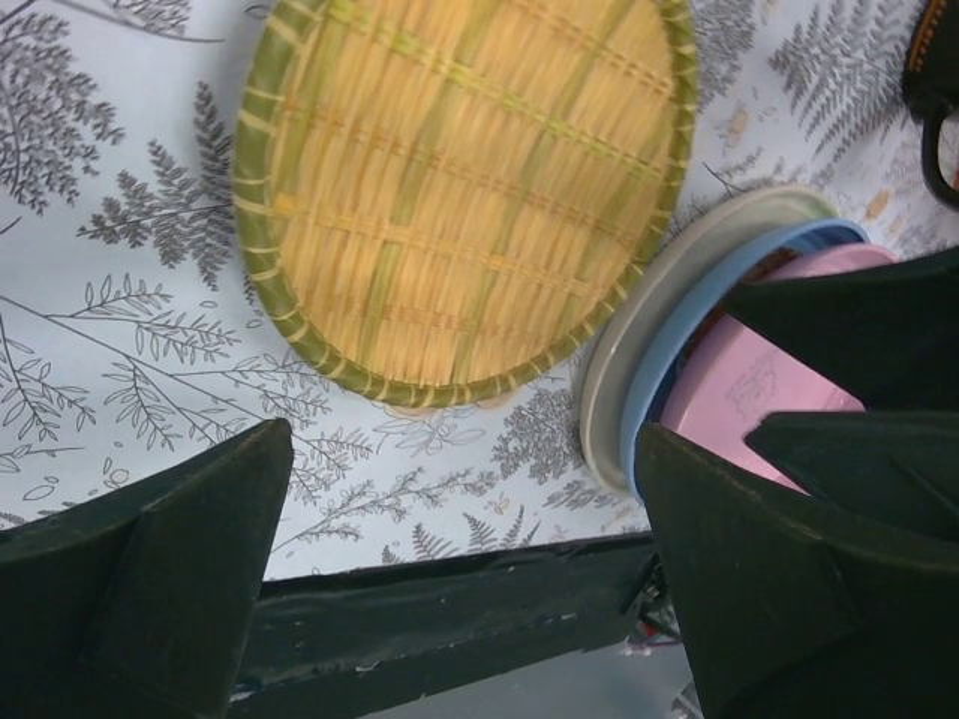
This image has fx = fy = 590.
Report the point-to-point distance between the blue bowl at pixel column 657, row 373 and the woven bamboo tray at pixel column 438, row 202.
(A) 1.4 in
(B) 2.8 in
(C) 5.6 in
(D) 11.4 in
C
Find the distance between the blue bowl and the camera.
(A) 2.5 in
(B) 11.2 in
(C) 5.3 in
B
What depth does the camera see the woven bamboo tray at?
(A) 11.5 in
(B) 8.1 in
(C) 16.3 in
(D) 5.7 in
B
